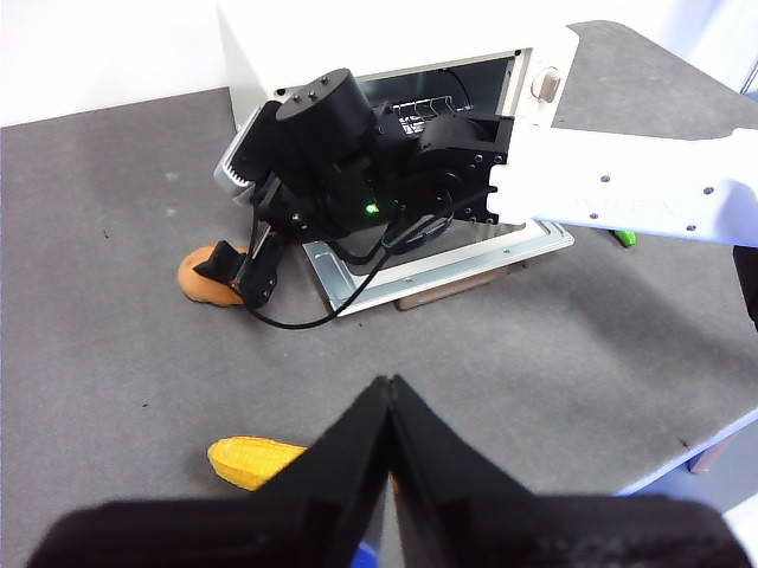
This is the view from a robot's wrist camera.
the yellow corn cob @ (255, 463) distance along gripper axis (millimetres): 246
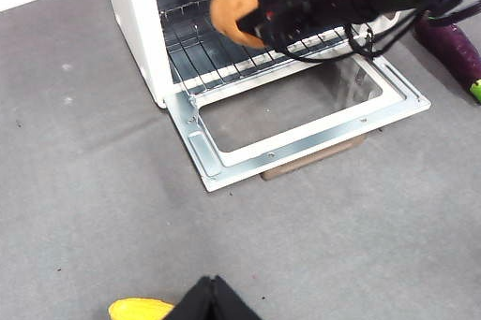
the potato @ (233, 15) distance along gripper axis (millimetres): 426
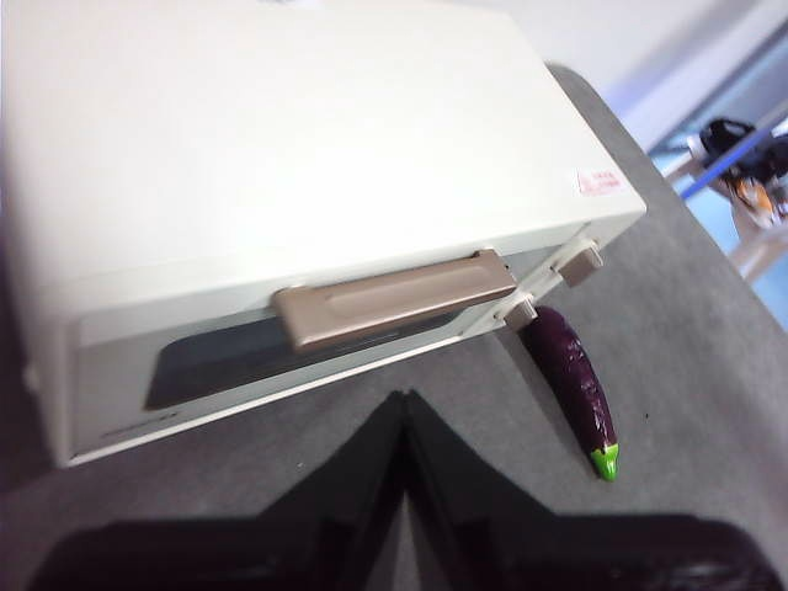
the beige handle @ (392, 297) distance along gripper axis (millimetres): 137
